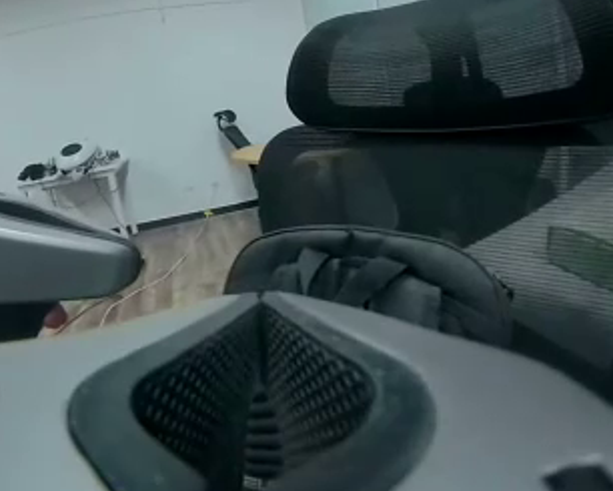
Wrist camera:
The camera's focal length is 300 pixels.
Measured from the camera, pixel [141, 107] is 86.2 inches away.
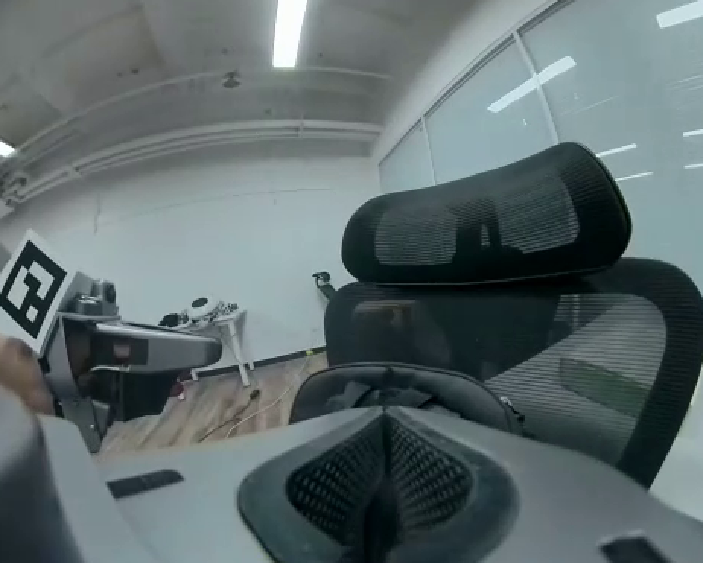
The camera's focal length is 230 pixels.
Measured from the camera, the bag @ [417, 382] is 9.0 inches away.
